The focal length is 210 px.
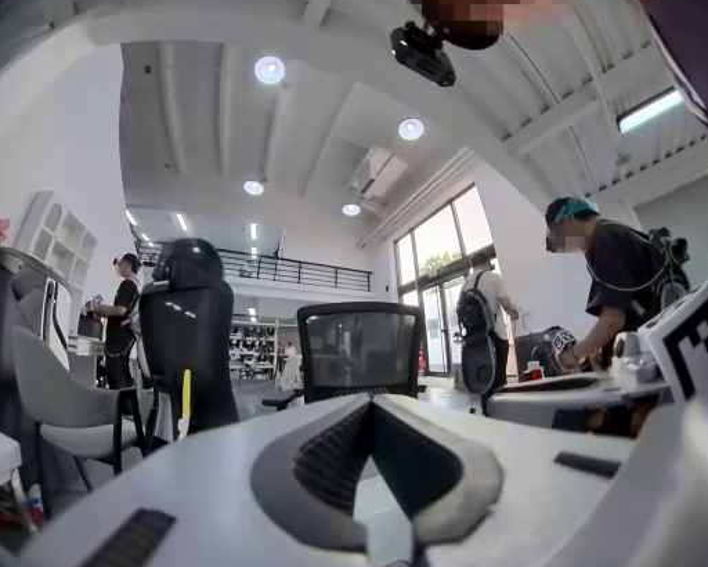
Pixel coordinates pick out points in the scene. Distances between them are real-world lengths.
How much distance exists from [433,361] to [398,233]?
4194 millimetres

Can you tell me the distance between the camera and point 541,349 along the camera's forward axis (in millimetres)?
1942

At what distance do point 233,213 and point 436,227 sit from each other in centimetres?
594.6

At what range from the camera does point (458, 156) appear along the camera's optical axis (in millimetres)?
4003

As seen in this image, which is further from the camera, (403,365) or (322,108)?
(322,108)

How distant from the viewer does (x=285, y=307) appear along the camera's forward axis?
6.34 meters

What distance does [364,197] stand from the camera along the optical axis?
5.72 metres

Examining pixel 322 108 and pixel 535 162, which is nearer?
pixel 535 162

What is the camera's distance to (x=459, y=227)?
4665 millimetres

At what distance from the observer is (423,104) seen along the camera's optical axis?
3.839 feet

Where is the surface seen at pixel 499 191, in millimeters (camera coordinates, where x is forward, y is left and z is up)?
(3447, -2885, 1895)

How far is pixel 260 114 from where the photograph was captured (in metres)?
4.13

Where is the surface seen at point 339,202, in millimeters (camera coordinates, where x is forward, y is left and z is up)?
(7047, 528, 2813)

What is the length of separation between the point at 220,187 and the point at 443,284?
6.96 meters

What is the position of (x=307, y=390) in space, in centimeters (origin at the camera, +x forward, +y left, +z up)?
(77.1, 19.0, -42.5)

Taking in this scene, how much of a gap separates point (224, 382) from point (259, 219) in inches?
255.31

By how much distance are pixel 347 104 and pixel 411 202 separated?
297.2 cm

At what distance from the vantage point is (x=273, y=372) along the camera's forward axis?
5.55 metres

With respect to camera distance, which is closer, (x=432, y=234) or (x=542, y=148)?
(x=542, y=148)

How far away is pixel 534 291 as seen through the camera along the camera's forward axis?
2724mm

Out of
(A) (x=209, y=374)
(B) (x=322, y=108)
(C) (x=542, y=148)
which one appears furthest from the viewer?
(B) (x=322, y=108)

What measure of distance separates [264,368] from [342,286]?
3.54 meters

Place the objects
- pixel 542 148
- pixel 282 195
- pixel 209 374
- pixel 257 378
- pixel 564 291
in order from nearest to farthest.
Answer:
pixel 209 374 → pixel 542 148 → pixel 564 291 → pixel 257 378 → pixel 282 195
